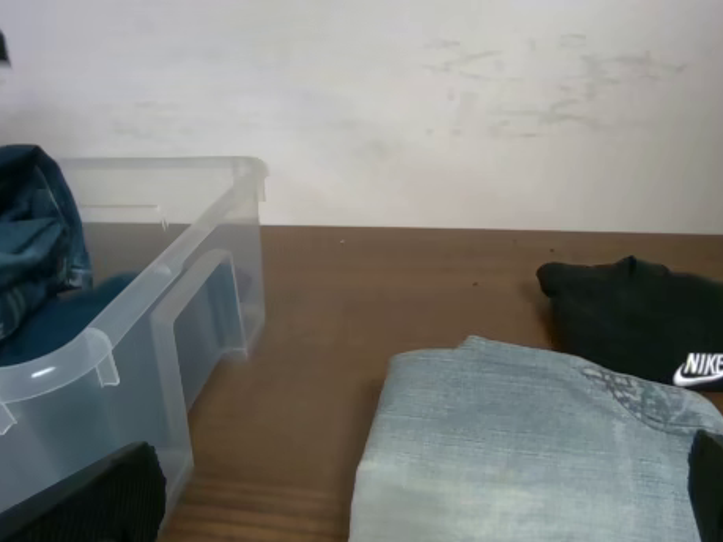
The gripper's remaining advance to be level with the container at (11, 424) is 9 cm.
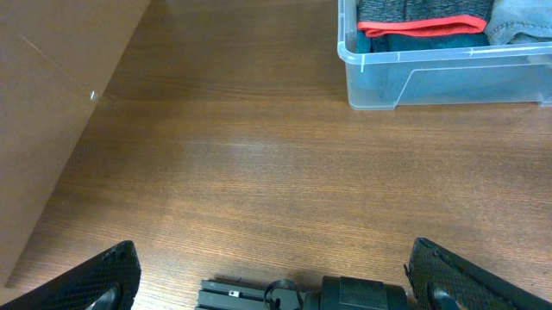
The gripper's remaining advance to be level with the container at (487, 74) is 31 cm.
